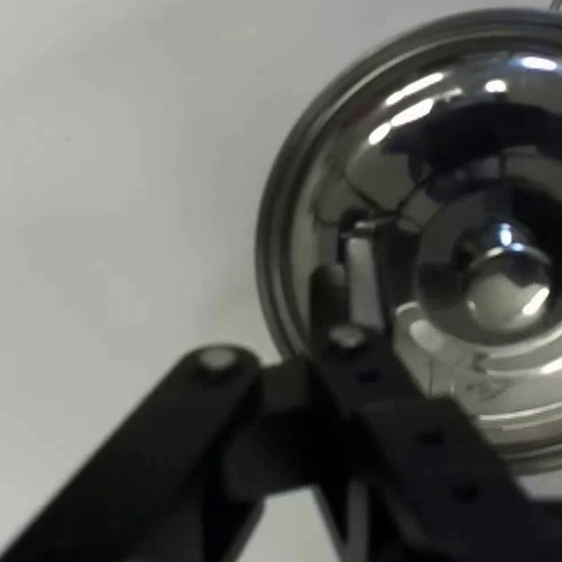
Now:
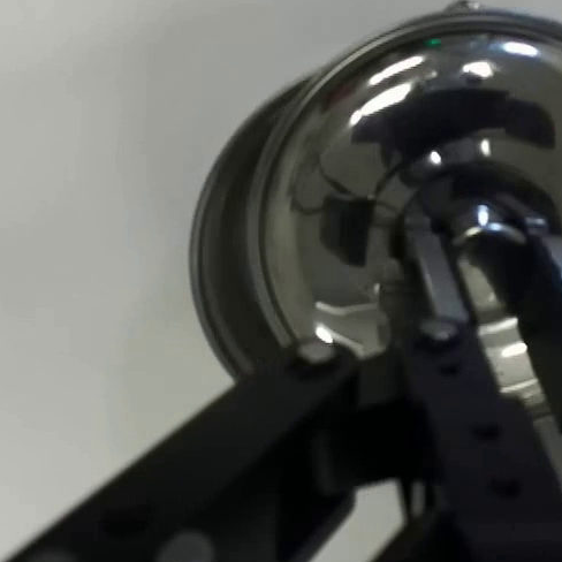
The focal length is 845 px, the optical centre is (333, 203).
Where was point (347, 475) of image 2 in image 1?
on the gripper
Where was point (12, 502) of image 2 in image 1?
hidden
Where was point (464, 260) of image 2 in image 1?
moved
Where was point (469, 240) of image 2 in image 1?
moved
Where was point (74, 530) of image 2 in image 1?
on the gripper
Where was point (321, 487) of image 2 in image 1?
on the gripper
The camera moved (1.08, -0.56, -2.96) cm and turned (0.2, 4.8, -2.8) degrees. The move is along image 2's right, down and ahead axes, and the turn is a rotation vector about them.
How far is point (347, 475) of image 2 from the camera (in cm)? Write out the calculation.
In image 1: it moves with the camera, so can't triangulate
Depth by eye: about 12.0 cm
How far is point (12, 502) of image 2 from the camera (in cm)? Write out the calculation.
In image 1: hidden, so can't triangulate
Depth by eye: about 26.6 cm
